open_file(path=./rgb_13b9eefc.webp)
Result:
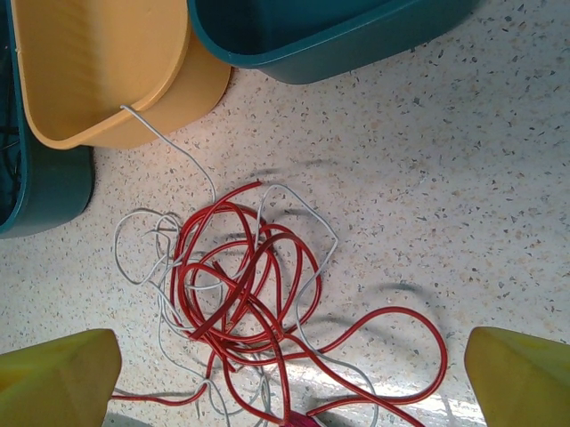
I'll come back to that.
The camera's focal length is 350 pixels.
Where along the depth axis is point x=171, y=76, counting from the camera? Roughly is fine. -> 20cm
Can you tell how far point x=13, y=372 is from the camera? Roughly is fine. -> 7cm
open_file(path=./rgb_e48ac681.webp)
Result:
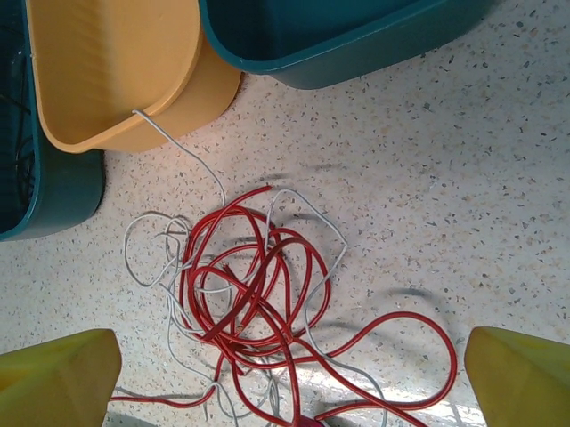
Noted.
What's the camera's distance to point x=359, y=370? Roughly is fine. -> 21cm
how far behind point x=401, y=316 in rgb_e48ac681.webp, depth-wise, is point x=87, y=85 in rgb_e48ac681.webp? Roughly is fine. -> 12cm
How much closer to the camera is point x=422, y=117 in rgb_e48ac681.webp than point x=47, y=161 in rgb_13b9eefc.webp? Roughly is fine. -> 7cm
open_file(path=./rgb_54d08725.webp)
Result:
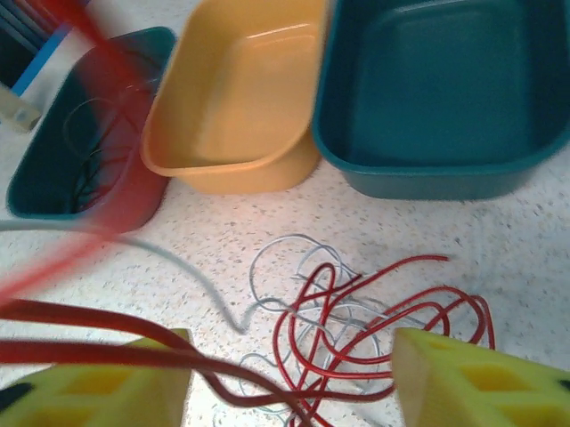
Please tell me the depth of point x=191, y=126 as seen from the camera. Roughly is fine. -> 37cm
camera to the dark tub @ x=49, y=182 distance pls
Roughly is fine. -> 40cm
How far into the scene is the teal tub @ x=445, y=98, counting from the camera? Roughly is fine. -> 30cm
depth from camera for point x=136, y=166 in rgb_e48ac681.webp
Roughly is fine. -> 31cm
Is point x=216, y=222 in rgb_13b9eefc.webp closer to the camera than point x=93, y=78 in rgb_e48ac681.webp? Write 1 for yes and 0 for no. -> 1
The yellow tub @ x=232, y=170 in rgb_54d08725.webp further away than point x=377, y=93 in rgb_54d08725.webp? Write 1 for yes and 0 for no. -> 0
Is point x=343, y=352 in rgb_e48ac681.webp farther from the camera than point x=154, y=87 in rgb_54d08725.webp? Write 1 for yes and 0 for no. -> 0
